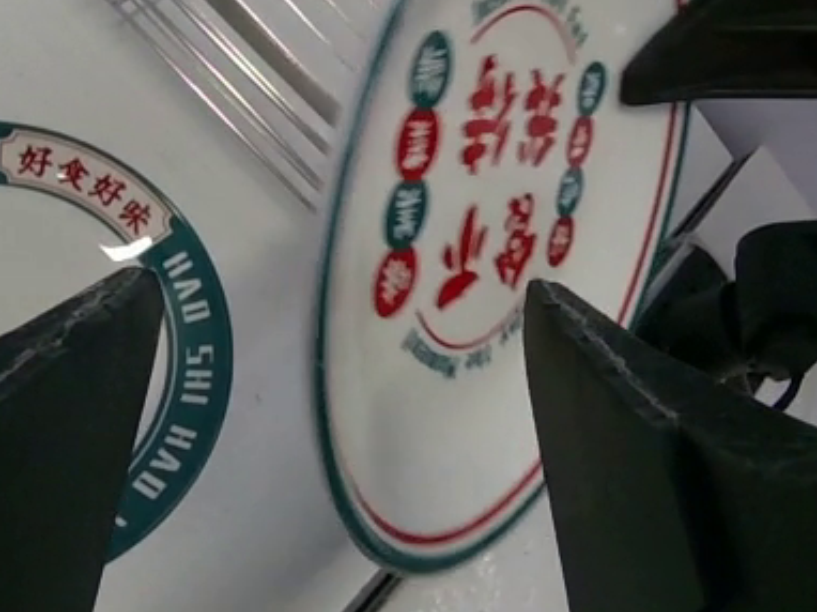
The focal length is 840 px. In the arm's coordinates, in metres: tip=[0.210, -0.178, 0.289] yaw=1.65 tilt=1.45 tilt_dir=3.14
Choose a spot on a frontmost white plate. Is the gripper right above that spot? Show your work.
Frontmost white plate: at (495, 170)
Spot straight below the gripper: (16, 526)
Offset right in the picture ≈ 0.061 m
Offset up in the picture ≈ 0.060 m
Picture right, in the arm's axes = (cos(yaw), sin(yaw)) = (cos(1.65), sin(1.65)) = (-0.079, 0.997)
Picture up, in the arm's axes = (-sin(yaw), cos(yaw)) = (-0.997, -0.079)
Move = offset right · picture right + offset up · picture up = 0.061 · (-0.079, 0.997) + 0.060 · (-0.997, -0.079) = (-0.065, 0.056) m
New position = tip + move = (0.210, -0.178) + (-0.065, 0.056) = (0.145, -0.122) m
Distance to move = √((-0.065)² + 0.056²) = 0.086 m
Lined up (within 0.02 m)? 0.086 ≥ 0.02, so no
